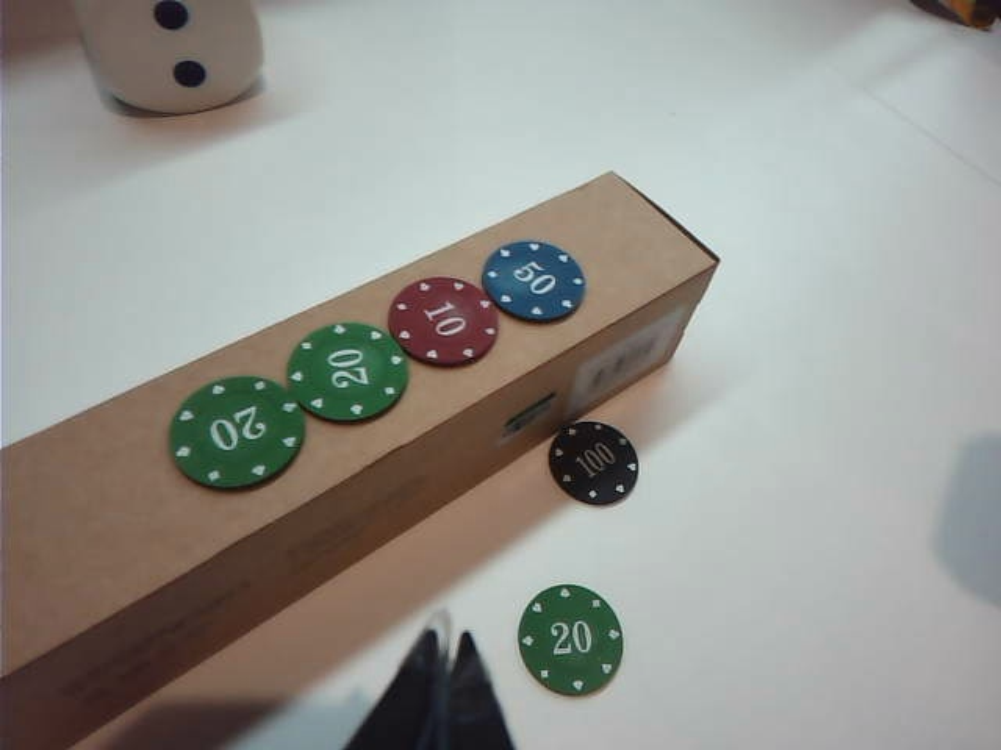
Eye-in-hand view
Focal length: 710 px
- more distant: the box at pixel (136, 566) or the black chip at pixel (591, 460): The black chip.
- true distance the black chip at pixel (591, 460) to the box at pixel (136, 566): 17.5 centimetres.
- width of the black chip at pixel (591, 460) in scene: 3.8 centimetres.
